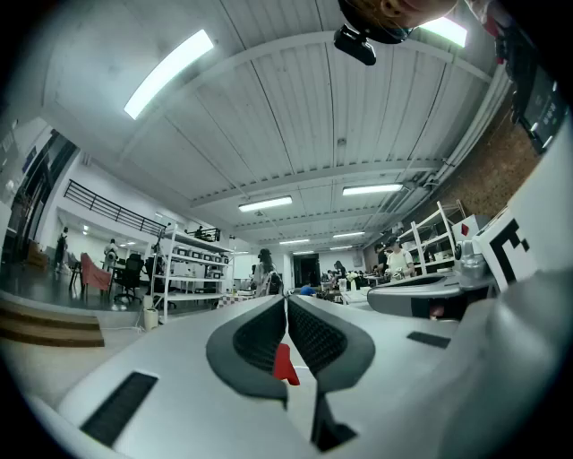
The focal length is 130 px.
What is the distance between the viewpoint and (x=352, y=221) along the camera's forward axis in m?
4.54

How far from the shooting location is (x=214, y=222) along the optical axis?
3924 millimetres

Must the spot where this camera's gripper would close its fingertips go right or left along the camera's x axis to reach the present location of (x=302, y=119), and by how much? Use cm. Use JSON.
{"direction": "right", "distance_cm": 20.8}

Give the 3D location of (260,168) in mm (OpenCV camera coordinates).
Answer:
(-459, -1031, 2300)

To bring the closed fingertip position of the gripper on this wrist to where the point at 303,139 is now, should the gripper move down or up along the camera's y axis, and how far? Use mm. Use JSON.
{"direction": "up", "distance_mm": 1320}

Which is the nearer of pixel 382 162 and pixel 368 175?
pixel 382 162

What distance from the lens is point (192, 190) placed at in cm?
268.0

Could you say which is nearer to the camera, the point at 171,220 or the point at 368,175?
the point at 368,175

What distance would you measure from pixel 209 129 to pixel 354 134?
81.67 inches

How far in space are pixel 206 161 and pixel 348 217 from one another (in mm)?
3888

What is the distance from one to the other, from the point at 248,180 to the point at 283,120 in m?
1.39

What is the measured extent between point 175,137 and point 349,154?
2.77 metres

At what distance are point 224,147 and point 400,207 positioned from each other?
4522 millimetres

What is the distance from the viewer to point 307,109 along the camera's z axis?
1358mm

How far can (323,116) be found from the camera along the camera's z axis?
4.721 ft

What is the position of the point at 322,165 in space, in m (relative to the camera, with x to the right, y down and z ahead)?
(0.672, -1.084, 2.277)

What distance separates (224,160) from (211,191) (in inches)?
39.94

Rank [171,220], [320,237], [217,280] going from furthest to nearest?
[171,220], [320,237], [217,280]

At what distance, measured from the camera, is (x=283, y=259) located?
6209mm

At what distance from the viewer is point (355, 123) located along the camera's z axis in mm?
1470

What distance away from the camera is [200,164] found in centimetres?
203.9

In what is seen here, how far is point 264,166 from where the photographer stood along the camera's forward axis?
7.447ft

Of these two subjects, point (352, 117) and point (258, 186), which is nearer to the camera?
point (352, 117)

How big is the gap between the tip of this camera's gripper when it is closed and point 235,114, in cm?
202.5

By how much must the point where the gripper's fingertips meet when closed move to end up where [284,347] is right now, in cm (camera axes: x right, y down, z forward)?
(-1.6, 69.7, 55.0)

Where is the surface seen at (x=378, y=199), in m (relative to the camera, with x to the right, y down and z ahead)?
(2.575, -0.718, 3.286)

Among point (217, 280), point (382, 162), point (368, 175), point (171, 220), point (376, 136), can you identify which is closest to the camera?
point (376, 136)
